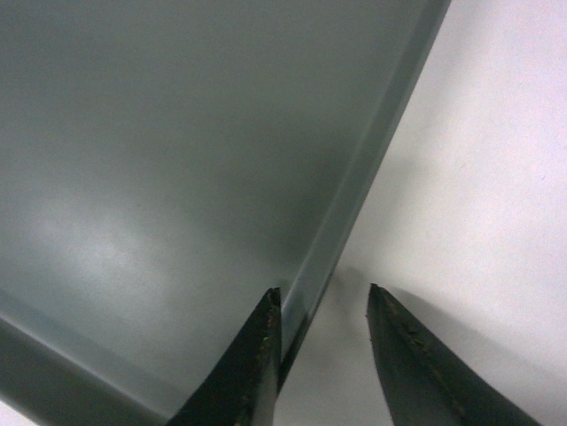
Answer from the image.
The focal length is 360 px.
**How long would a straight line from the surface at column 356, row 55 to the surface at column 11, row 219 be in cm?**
around 13.9 centimeters

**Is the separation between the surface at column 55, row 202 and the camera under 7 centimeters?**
no

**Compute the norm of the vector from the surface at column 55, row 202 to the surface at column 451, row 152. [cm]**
around 14.2 centimeters

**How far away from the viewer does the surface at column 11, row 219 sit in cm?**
around 13.1 centimeters

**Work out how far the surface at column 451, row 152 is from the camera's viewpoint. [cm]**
around 11.8 centimeters

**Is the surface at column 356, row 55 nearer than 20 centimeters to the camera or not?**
yes

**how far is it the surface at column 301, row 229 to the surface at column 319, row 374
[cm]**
around 4.3 centimeters

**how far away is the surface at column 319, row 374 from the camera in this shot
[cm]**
around 10.4 centimeters

